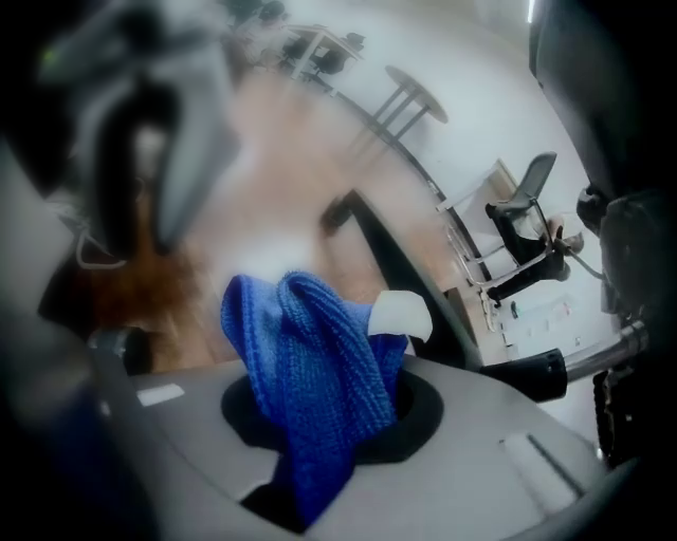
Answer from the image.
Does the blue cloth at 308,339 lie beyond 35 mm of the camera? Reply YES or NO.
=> YES
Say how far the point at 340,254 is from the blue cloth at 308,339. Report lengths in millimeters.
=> 254 mm
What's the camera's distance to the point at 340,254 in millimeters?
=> 316 mm
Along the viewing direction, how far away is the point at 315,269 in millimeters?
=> 265 mm
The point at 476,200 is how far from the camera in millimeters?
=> 1618 mm
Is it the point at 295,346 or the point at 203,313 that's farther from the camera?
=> the point at 203,313
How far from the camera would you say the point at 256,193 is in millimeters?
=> 263 mm
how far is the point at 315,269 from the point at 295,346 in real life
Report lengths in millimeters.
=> 199 mm
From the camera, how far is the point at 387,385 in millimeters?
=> 68 mm
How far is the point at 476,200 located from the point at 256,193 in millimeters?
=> 2519 mm
